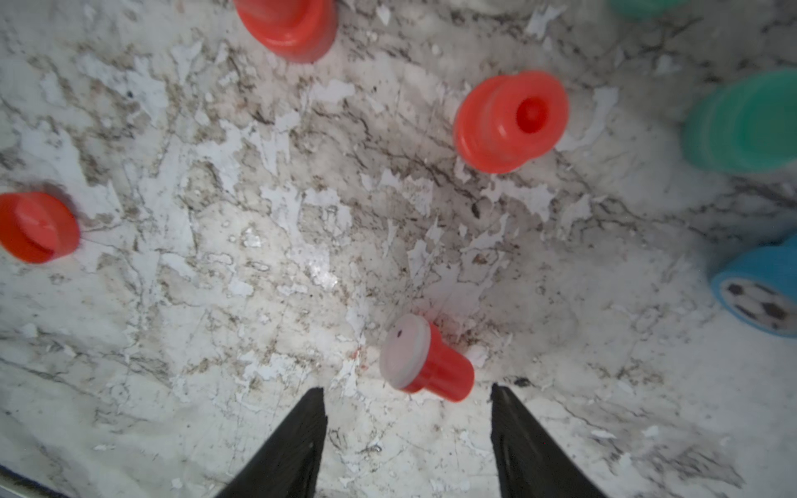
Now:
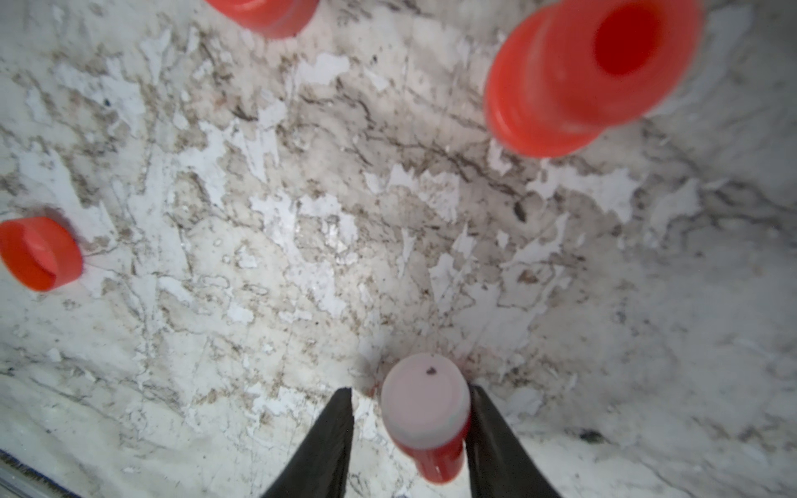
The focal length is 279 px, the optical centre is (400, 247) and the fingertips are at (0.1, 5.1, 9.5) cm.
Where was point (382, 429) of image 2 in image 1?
[362, 387]
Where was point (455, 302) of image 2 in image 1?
[426, 278]
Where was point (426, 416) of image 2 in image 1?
[401, 362]
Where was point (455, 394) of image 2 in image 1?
[424, 348]
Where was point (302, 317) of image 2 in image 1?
[299, 291]
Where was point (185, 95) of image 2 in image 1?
[209, 96]
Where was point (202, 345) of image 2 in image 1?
[199, 317]
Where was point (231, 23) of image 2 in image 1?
[258, 44]
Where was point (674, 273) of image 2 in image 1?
[576, 258]
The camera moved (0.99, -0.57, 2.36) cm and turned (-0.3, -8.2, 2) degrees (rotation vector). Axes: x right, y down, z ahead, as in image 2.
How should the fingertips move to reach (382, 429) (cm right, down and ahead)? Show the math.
Same point in image 1: (362, 387)
Lens distortion: small
Corrected for the turn = (362, 387) rotated by (0.3, 8.2, -2) degrees = (407, 385)
Shift in y = 385 - 429 = -44 px
Pixels from centre = 385 - 247 = 138 px
Depth = (focal length * move down - pixels from centre * move ahead) / shift = (279 * (-0.57) - 138 * 2.36) / (-44) = (-159.03 - 325.68) / (-44) = -484.71 / (-44) = 11.0 cm
Right of the camera ≈ -0.7 cm
Down from the camera ≈ 6.7 cm
Offset = (right, down, depth) - fingertips = (-0.7, 6.7, 11.0) - (0.1, 5.1, 9.5) = (-0.8, 1.6, 1.5) cm
Would the fingertips close on that exact spot? no
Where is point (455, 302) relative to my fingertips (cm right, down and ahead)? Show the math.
Same point in image 1: (426, 278)
Lens distortion: small
Corrected for the turn = (426, 278) rotated by (0.3, 8.2, -2) degrees = (468, 276)
Shift in y = 276 - 302 = -26 px
Pixels from centre = 276 - 247 = 29 px
Depth = (focal length * move down - pixels from centre * move ahead) / shift = (279 * (-0.57) - 29 * 2.36) / (-26) = (-159.03 - 68.44) / (-26) = -227.47 / (-26) = 8.7 cm
Right of the camera = (x - centre x) * depth / focal length = (455 - 400) * 8.7 / 279 = 1.7 cm
Down from the camera = (y - centre y) * depth / focal length = (302 - 247) * 8.7 / 279 = 1.7 cm
Offset = (right, down, depth) - fingertips = (1.7, 1.7, 8.7) - (0.1, 5.1, 9.5) = (1.6, -3.4, -0.8) cm
Would the fingertips close on that exact spot? no
